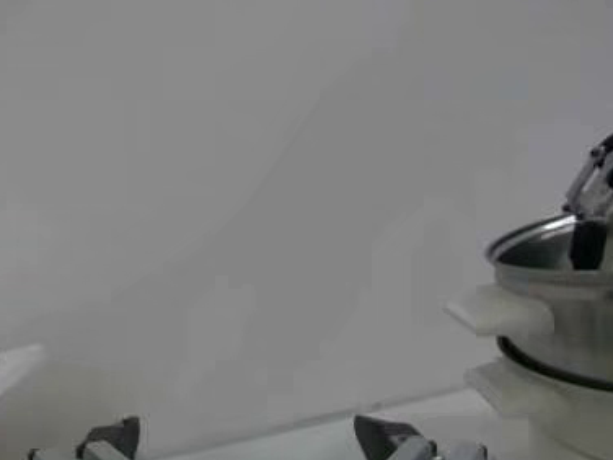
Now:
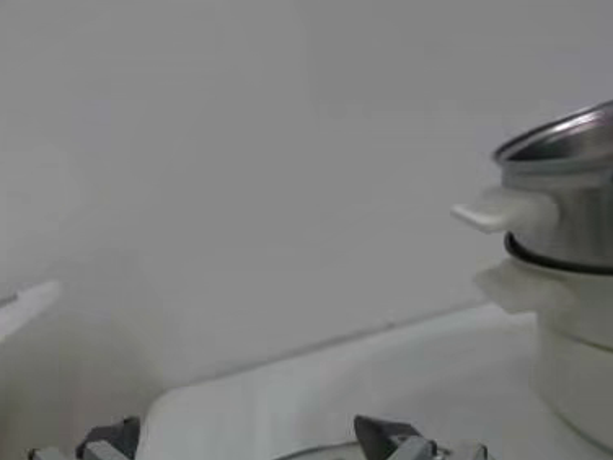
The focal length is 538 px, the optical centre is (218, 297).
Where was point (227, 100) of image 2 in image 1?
[224, 174]
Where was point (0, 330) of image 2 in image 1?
out of view
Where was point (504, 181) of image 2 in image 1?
[497, 281]
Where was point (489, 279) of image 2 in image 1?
[481, 377]
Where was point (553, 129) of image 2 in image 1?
[545, 227]
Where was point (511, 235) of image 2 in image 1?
[503, 337]
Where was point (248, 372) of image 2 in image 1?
[233, 446]
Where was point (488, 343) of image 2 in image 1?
[478, 431]
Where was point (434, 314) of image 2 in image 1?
[423, 394]
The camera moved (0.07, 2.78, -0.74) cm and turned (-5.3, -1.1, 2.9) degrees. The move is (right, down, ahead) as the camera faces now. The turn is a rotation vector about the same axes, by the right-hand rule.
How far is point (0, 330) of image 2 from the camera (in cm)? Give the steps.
Match in image 1: out of view, so can't triangulate
Depth by eye ~ 50.7 cm
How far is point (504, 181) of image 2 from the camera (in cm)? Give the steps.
Match in image 1: (497, 281)
Lens distortion: small
Corrected for the turn = (497, 281) rotated by (5.3, 1.1, -2.9) degrees = (510, 216)
Disparity in y = 216 - 181 = 35 px
Pixels from centre = 216 - 297 = -81 px
Depth = (focal length * move down - pixels from centre * move ahead) / disparity = (538 * 2.78 - (-81) * (-0.74)) / 35 = (1495.64 - 59.94) / 35 = 1435.7 / 35 = 41.0 cm
